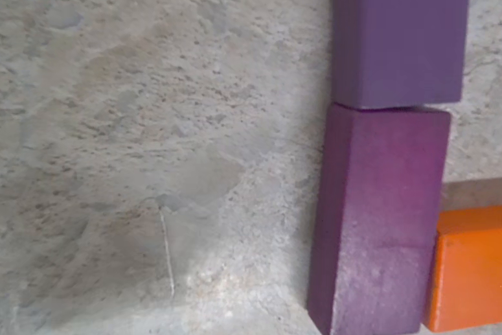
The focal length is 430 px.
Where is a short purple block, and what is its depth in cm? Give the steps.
Pixel: (382, 172)
Endpoints: (315, 218), (434, 231)
Apparent span = sqrt((434 - 315)**2 + (231 - 218)**2) = 120 px
True span ~ 3.1 cm
Depth = focal length * true span / apparent span = 430 * 3.1 / 120 = 11.1 cm
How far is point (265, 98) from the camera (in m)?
0.111
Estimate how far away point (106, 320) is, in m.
0.112
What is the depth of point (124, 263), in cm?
11.1
